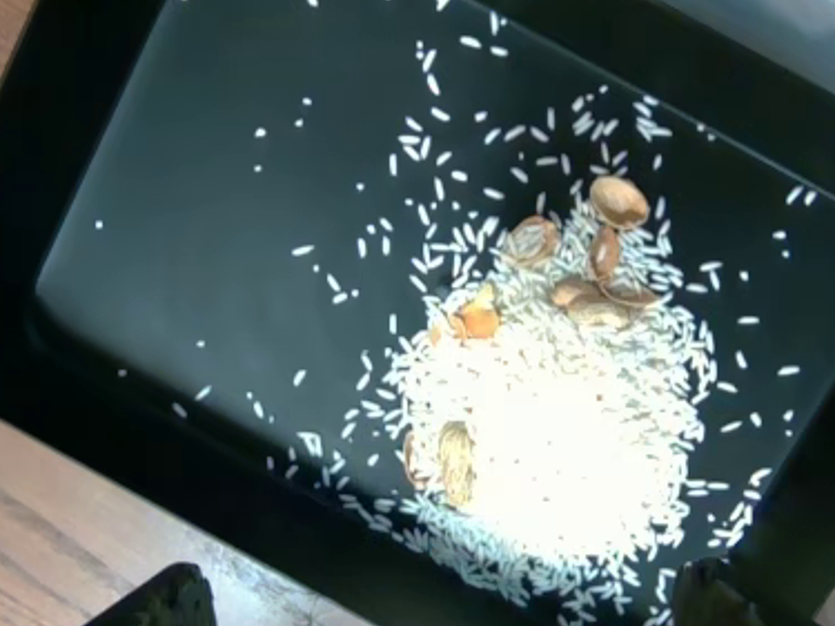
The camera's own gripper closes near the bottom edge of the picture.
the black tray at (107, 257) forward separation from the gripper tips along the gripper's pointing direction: 6.3 inches
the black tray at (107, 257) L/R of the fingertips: left
